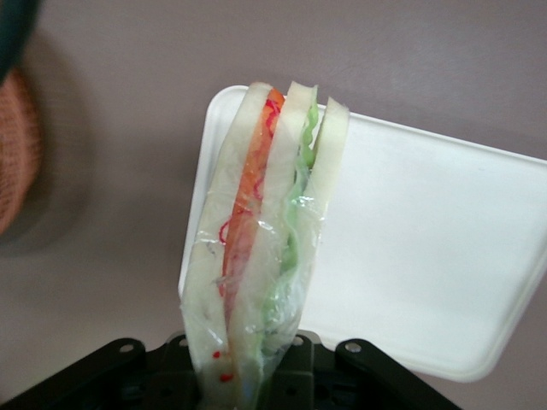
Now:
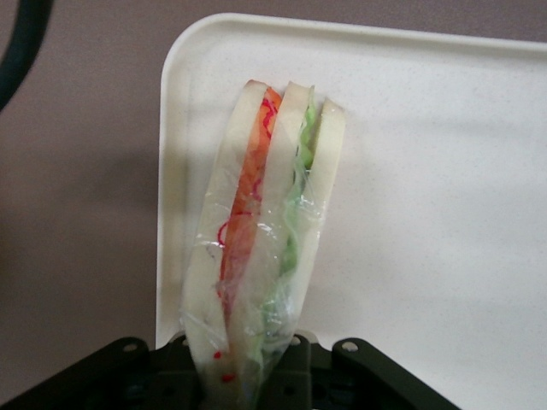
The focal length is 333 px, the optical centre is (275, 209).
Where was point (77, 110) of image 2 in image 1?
[157, 118]
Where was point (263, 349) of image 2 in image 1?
moved
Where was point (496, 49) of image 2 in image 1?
[366, 118]
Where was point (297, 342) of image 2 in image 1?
on the gripper
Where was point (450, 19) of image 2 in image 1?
[347, 101]
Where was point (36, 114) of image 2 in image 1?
[134, 117]
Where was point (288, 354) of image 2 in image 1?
on the gripper
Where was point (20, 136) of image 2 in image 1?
[123, 127]
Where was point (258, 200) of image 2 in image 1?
moved
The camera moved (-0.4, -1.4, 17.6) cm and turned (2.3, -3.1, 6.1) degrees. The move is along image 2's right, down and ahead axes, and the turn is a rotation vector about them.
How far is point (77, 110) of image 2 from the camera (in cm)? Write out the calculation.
Same point in image 1: (157, 118)
Lens distortion: small
Without the rotation = (157, 118) rotated by (-2.3, 3.1, -6.1) degrees = (170, 145)
Parallax in x = 170 - 77 = 93 px
Pixels from centre = 170 - 275 = -105 px
Depth = (focal length * move right - pixels from centre * move ahead) / parallax = (333 * (-0.4) - (-105) * 17.6) / 93 = (-133.2 - (-1848)) / 93 = 1714.8 / 93 = 18.4 cm
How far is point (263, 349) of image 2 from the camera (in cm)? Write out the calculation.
Same point in image 1: it moved, so can't triangulate
Estimated depth ≈ 10.1 cm
